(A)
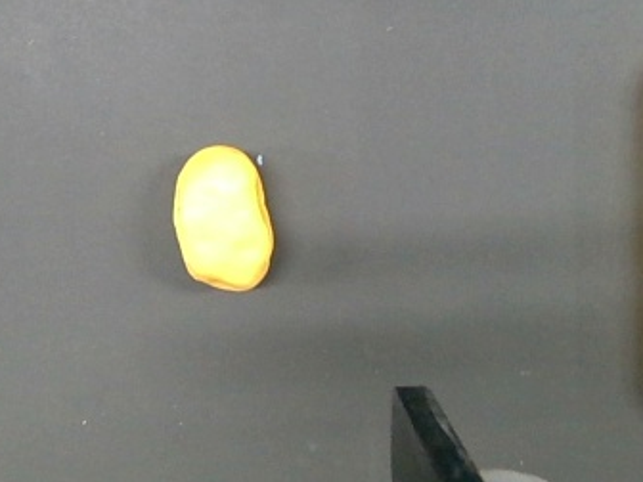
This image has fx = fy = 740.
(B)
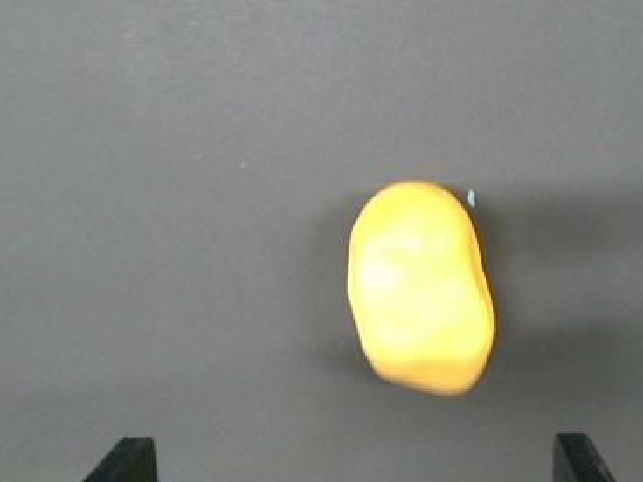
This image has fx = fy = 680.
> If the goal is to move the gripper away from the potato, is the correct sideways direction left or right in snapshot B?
Left
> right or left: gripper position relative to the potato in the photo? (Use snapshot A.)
Left
